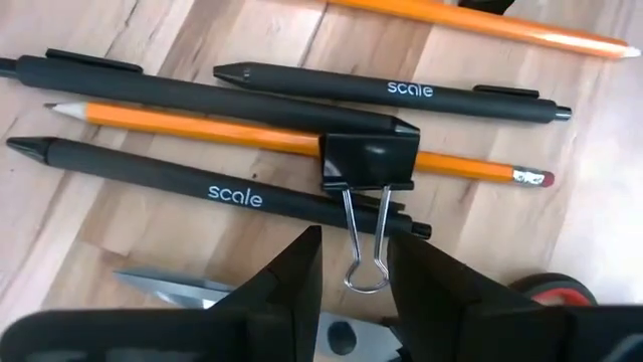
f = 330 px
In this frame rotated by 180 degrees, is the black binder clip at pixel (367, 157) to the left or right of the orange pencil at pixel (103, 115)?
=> left
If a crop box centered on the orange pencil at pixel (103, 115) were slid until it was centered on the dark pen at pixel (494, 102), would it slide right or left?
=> right
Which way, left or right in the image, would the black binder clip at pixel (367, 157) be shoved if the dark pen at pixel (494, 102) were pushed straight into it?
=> left
